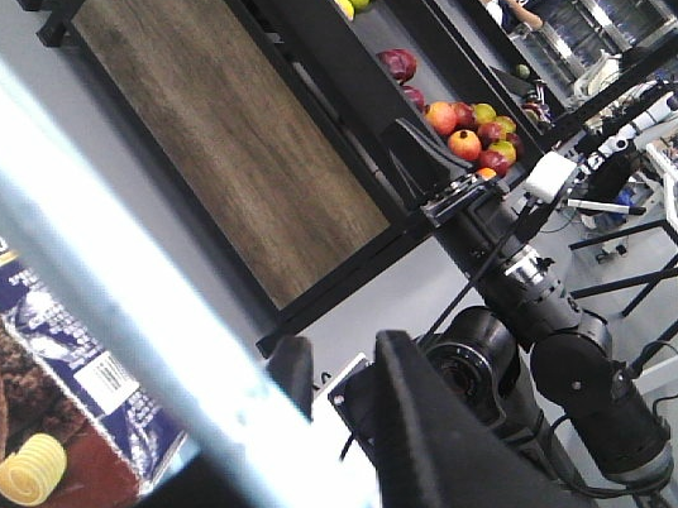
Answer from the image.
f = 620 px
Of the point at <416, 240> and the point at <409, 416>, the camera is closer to the point at <409, 416>.
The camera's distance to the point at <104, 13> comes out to 1.55 meters.
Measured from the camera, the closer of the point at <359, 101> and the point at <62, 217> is the point at <62, 217>.
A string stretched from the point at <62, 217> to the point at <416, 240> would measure 1.29 meters.
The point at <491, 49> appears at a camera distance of 2.29 meters.
